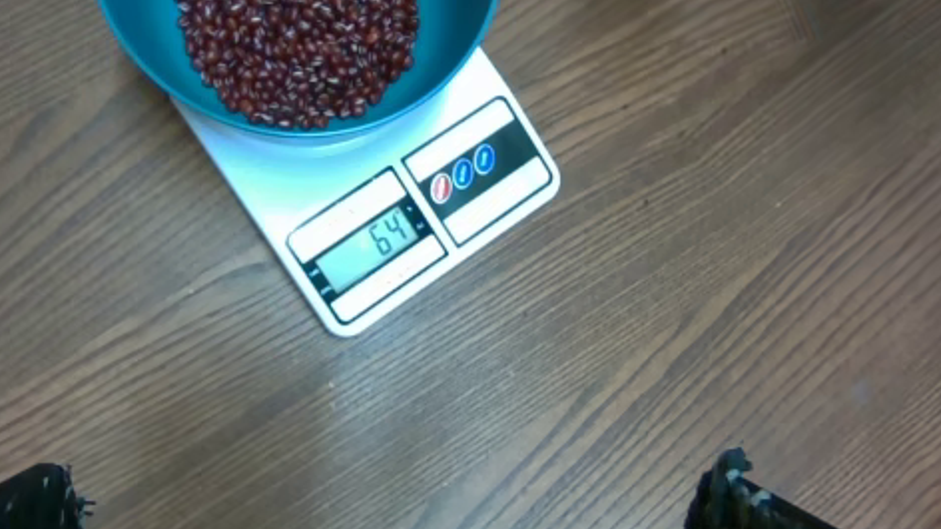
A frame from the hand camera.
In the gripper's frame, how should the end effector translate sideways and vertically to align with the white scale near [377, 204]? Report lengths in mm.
The gripper should go 9 mm to the left and 43 mm down.
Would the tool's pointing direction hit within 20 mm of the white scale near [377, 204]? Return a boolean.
False
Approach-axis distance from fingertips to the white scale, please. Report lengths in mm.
Estimated 245 mm.
